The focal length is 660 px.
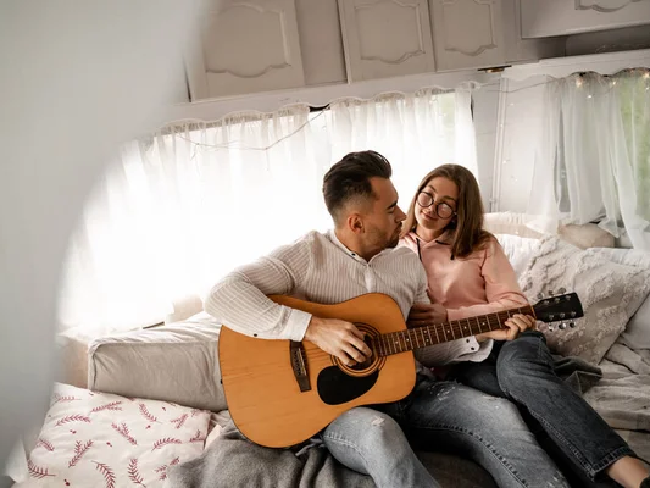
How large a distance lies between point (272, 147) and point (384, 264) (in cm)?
72

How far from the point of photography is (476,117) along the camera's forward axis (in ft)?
9.20

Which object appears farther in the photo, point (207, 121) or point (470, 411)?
point (207, 121)

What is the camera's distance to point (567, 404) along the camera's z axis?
59.4 inches

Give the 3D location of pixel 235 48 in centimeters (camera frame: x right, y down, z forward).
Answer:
(-23, -51, 170)

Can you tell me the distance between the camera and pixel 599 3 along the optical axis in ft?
7.15

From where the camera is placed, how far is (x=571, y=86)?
2472mm

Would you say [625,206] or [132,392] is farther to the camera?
[625,206]

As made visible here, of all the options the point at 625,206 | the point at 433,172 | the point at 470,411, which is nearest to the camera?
the point at 470,411

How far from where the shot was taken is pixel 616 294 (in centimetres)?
216

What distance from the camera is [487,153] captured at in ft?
9.34

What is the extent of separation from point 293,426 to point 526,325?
1.95 feet

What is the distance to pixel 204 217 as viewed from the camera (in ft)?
7.13

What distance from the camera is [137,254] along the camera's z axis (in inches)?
80.6

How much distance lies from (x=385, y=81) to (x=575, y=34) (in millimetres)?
851

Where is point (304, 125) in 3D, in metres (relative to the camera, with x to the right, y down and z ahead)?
(-0.07, -0.41, 2.25)

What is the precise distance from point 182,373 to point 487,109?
1738 mm

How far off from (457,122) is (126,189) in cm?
131

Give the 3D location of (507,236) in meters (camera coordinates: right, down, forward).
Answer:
(0.69, -0.03, 2.50)

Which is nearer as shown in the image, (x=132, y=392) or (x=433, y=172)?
(x=132, y=392)

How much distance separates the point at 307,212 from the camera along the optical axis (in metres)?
2.36

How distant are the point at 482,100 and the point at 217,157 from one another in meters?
1.24

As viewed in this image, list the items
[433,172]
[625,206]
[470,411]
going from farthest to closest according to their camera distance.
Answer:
1. [625,206]
2. [433,172]
3. [470,411]
